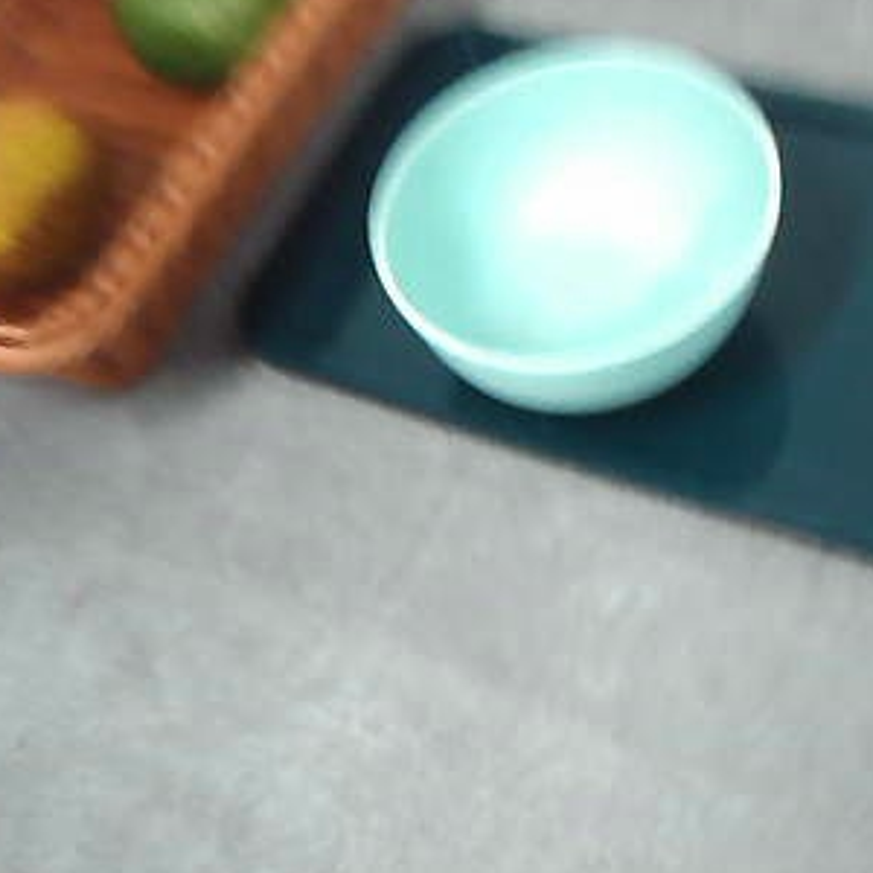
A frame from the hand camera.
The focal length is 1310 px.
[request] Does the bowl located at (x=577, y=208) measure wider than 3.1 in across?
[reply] Yes
